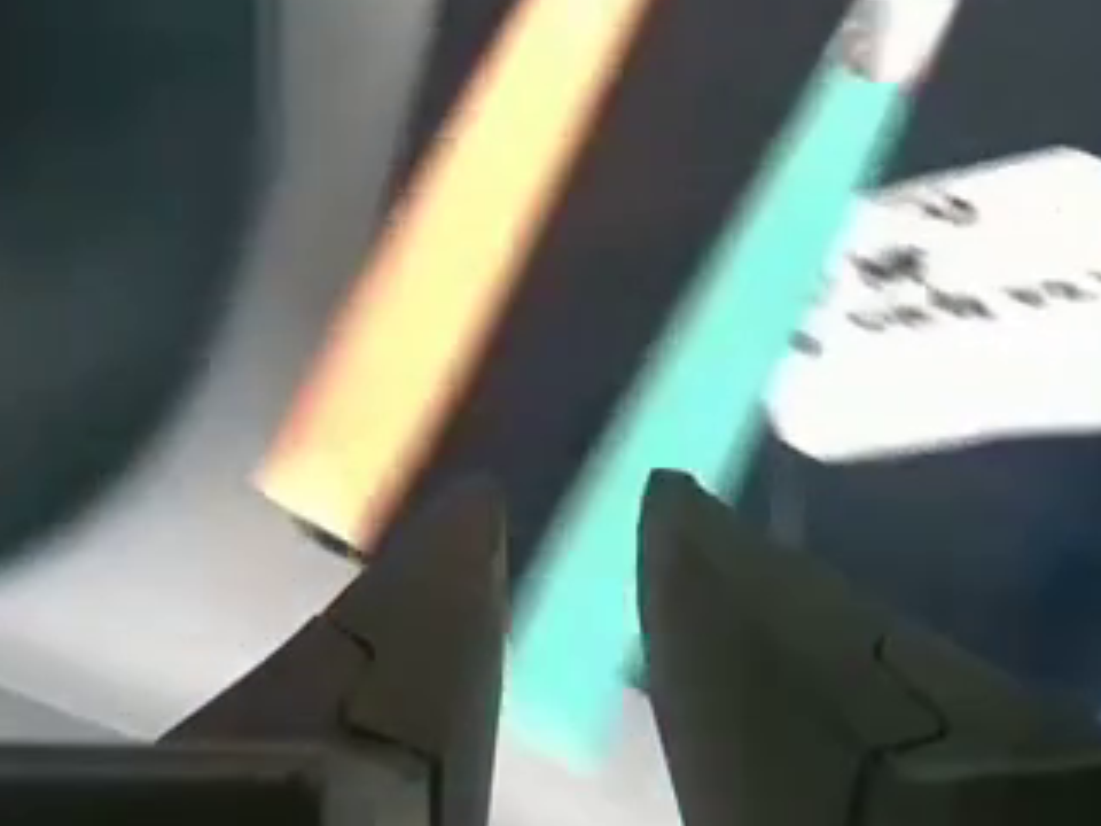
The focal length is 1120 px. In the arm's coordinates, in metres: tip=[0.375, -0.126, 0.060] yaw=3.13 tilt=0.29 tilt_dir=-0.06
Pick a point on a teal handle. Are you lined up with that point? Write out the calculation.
Teal handle: at (734, 352)
Going straight down, the gripper lands at: (648, 330)
Offset right in the picture ~ 0.012 m
Offset up in the picture ~ -0.002 m
Picture right, in the arm's axes = (cos(yaw), sin(yaw)) = (cos(3.13), sin(3.13)) = (-1.000, 0.012)
Picture up, in the arm's axes = (-sin(yaw), cos(yaw)) = (-0.012, -1.000)
Move = offset right * picture right + offset up * picture up = 0.012 * (-1.000, 0.012) + (-0.002) * (-0.012, -1.000) = (-0.012, 0.002) m
Goal = tip + move = (0.375, -0.126) + (-0.012, 0.002) = (0.363, -0.124) m
Length of the move = sqrt((-0.012)**2 + 0.002**2) = 0.012 m
Lined up (within 0.02 m)? 0.012 < 0.02, so yes
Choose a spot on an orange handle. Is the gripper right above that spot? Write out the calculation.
Orange handle: at (476, 215)
Going straight down, the gripper lands at: (648, 330)
Offset right in the picture ~ -0.025 m
Offset up in the picture ~ 0.015 m
Picture right, in the arm's axes = (cos(yaw), sin(yaw)) = (cos(3.13), sin(3.13)) = (-1.000, 0.012)
Picture up, in the arm's axes = (-sin(yaw), cos(yaw)) = (-0.012, -1.000)
Move = offset right * picture right + offset up * picture up = -0.025 * (-1.000, 0.012) + 0.015 * (-0.012, -1.000) = (0.025, -0.015) m
Goal = tip + move = (0.375, -0.126) + (0.025, -0.015) = (0.400, -0.141) m
Length of the move = sqrt(0.025**2 + (-0.015)**2) = 0.029 m
Lined up (within 0.02 m)? 0.029 >= 0.02, so no
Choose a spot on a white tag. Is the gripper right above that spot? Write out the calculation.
White tag: at (975, 311)
Going straight down, the gripper lands at: (648, 330)
Offset right in the picture ~ 0.043 m
Offset up in the picture ~ 0.005 m
Picture right, in the arm's axes = (cos(yaw), sin(yaw)) = (cos(3.13), sin(3.13)) = (-1.000, 0.012)
Picture up, in the arm's axes = (-sin(yaw), cos(yaw)) = (-0.012, -1.000)
Move = offset right * picture right + offset up * picture up = 0.043 * (-1.000, 0.012) + 0.005 * (-0.012, -1.000) = (-0.043, -0.004) m
Goal = tip + move = (0.375, -0.126) + (-0.043, -0.004) = (0.332, -0.130) m
Length of the move = sqrt((-0.043)**2 + (-0.004)**2) = 0.043 m
Lined up (within 0.02 m)? 0.043 >= 0.02, so no
